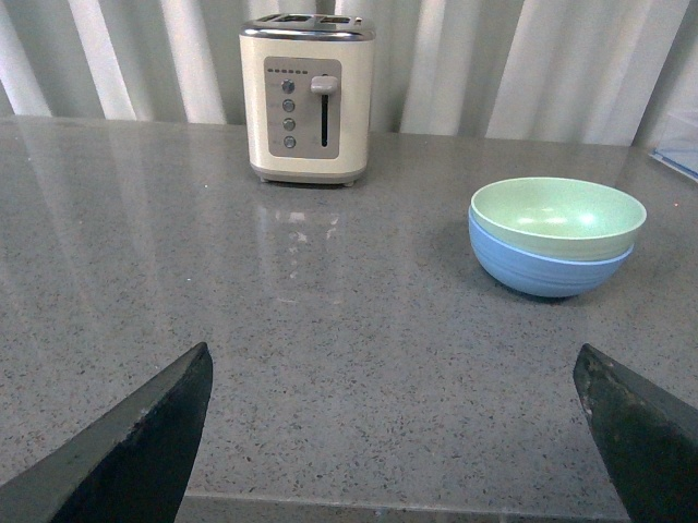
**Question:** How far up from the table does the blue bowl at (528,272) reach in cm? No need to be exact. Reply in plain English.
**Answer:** Its top is 5 centimetres up.

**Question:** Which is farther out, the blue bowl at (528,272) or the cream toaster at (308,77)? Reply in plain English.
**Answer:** The cream toaster is deeper.

